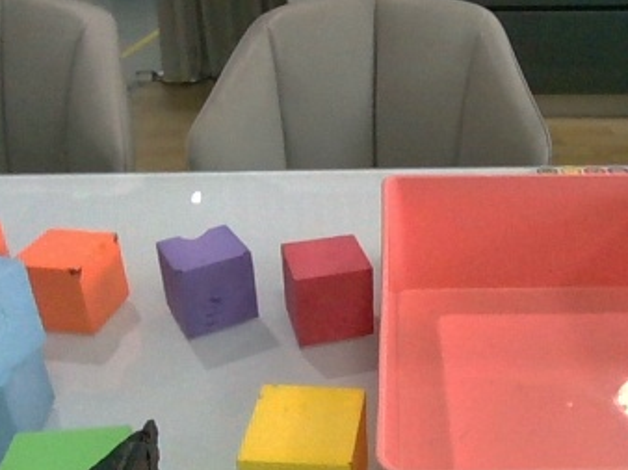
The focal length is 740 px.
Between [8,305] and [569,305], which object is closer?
[8,305]

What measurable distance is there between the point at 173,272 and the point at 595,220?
1.105 feet

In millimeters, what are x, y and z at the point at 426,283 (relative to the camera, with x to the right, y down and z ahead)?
(97, 42, 629)

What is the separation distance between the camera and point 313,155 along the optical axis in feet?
3.569

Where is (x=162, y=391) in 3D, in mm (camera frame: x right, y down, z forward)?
(-108, 112, 535)

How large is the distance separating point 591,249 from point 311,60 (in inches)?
23.16

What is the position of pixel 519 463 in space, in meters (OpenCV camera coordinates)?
(0.127, 0.142, 0.442)

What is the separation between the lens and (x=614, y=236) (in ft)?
1.937

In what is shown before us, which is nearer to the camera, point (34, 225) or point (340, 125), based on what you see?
point (34, 225)

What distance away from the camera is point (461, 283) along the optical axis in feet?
2.052

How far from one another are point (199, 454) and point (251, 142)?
0.620 meters

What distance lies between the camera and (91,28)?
109.5 cm

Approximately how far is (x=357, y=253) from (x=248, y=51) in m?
0.568

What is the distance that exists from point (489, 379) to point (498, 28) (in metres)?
0.654

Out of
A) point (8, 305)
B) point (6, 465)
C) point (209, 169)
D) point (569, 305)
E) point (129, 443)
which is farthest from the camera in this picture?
point (209, 169)

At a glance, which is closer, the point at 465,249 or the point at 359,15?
the point at 465,249

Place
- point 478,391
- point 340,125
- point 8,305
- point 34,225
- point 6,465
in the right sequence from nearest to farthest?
point 6,465 < point 8,305 < point 478,391 < point 34,225 < point 340,125

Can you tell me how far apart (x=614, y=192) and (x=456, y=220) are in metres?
0.127

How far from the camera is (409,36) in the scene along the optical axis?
41.44 inches

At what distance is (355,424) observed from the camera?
15.42 inches

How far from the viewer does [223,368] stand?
556 millimetres

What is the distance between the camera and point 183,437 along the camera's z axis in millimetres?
488

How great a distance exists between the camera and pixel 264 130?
1051 mm
